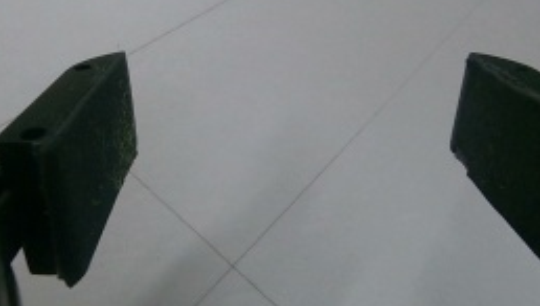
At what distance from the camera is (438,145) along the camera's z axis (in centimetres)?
18.5

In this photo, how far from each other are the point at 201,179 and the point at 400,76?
0.350 ft

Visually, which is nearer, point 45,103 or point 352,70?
point 45,103

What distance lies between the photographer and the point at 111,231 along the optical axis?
13.9cm

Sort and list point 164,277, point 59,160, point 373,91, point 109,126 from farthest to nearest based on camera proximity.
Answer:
point 373,91 > point 164,277 > point 109,126 > point 59,160

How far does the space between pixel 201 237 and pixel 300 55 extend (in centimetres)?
9.8

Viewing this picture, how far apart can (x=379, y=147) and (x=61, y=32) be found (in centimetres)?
13.8

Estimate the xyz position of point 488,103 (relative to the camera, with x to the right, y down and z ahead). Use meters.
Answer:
(0.047, -0.011, 0.097)

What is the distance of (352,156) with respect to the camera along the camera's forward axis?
17.4 centimetres

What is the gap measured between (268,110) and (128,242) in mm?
74

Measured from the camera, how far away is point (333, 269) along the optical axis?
145 millimetres

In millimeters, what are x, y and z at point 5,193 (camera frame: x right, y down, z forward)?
(-43, 7, 73)

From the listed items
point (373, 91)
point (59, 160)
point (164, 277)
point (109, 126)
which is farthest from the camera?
point (373, 91)

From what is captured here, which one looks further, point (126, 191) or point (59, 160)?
point (126, 191)

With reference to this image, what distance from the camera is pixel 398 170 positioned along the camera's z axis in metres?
0.17

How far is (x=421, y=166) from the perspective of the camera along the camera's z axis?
0.580 feet

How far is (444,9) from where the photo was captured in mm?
247

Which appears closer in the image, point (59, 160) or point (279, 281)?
point (59, 160)

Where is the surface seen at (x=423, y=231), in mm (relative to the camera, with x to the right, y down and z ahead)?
(53, 27, 160)

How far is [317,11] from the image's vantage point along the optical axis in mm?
225

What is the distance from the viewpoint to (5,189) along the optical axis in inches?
2.97

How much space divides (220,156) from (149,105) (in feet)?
0.11

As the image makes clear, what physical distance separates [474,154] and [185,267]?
0.281 feet
